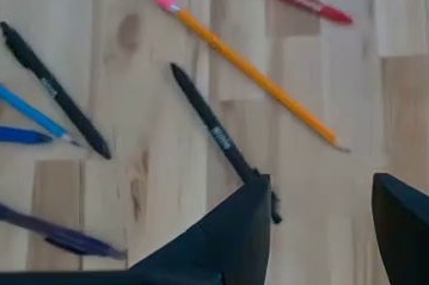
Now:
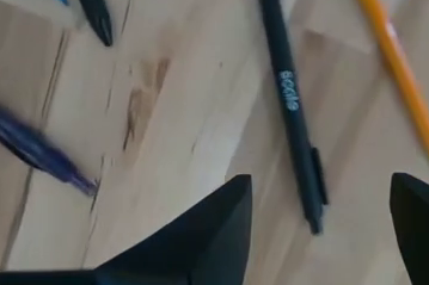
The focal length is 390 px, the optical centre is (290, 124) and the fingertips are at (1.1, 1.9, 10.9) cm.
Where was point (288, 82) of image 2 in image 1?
[219, 133]
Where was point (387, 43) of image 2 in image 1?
[271, 88]
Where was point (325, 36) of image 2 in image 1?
[232, 100]
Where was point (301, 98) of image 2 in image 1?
[232, 139]
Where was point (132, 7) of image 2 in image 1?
[117, 132]
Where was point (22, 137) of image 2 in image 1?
[70, 237]
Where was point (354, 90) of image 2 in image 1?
[263, 122]
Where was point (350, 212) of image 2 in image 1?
[298, 201]
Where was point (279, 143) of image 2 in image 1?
[230, 173]
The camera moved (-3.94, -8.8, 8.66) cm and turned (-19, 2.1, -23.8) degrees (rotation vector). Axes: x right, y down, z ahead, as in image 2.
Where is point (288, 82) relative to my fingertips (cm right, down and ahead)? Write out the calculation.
Match in image 1: (219, 133)
Lens distortion: small
With the camera's turn undone = (219, 133) rotated by (19, -2.1, 23.8) degrees = (230, -32)
Disparity in y = -32 - 82 = -114 px
Pixels from centre = -32 - 124 = -156 px
Depth = (focal length * move down - pixels from centre * move ahead) / disparity = (390 * (-8.8) - (-156) * 8.66) / (-114) = (-3432 - (-1350.96)) / (-114) = -2081.04 / (-114) = 18.3 cm
Right of the camera = (x - centre x) * depth / focal length = (288 - 290) * 18.3 / 390 = -0.1 cm
Down from the camera = (y - centre y) * depth / focal length = (82 - 124) * 18.3 / 390 = -2.0 cm
Offset = (right, down, depth) - fingertips = (-0.1, -2.0, 18.3) - (1.1, 1.9, 10.9) = (-1.2, -3.9, 7.4) cm
Between the fingers? no
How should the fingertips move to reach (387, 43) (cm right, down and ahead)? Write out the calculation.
Match in image 1: (271, 88)
Lens distortion: small
With the camera's turn undone = (271, 88) rotated by (19, -2.1, 23.8) degrees = (301, -56)
Disparity in y = -56 - 43 = -99 px
Pixels from centre = -56 - 124 = -180 px
Depth = (focal length * move down - pixels from centre * move ahead) / disparity = (390 * (-8.8) - (-180) * 8.66) / (-99) = (-3432 - (-1558.8)) / (-99) = -1873.2 / (-99) = 18.9 cm
Right of the camera = (x - centre x) * depth / focal length = (387 - 290) * 18.9 / 390 = 4.7 cm
Down from the camera = (y - centre y) * depth / focal length = (43 - 124) * 18.9 / 390 = -3.9 cm
Offset = (right, down, depth) - fingertips = (4.7, -3.9, 18.9) - (1.1, 1.9, 10.9) = (3.6, -5.8, 8.0) cm
Between the fingers? no
